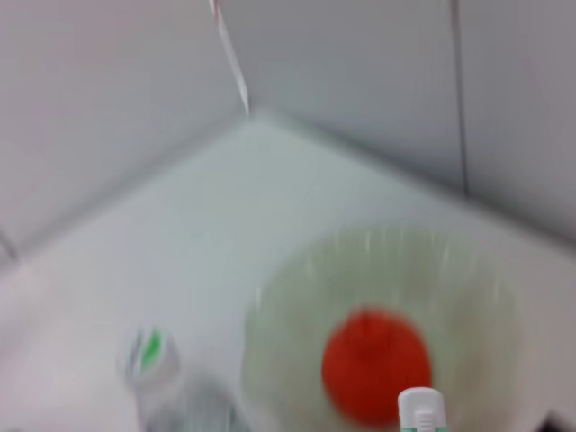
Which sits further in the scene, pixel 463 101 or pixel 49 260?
pixel 49 260

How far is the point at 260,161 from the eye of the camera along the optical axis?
855 mm

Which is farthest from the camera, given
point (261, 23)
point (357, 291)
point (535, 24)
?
point (261, 23)

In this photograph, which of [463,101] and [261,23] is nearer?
[463,101]

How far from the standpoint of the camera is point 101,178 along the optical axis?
771mm

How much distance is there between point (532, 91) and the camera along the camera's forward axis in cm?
46.5

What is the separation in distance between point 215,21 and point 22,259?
0.43 m

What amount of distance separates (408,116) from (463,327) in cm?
23.8

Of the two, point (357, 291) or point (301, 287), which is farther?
point (301, 287)

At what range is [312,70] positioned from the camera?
0.67 meters

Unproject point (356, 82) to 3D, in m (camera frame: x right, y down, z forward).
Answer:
(0.071, -0.154, 0.622)

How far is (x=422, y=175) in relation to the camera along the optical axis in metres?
0.63

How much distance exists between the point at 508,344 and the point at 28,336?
55.0 centimetres

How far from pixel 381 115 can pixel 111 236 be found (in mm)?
435

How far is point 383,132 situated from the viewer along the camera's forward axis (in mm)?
637

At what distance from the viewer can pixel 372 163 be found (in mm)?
713

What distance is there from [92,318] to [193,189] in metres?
0.26

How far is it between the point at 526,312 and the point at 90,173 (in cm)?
57.7

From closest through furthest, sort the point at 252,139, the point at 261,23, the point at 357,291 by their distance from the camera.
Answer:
the point at 357,291, the point at 261,23, the point at 252,139

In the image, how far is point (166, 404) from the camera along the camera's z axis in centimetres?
52.9

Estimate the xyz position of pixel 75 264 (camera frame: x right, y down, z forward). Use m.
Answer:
(-0.308, 0.066, 0.774)

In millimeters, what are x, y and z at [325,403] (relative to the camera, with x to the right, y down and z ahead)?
(27, 159, 468)

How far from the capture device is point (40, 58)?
67.0 centimetres
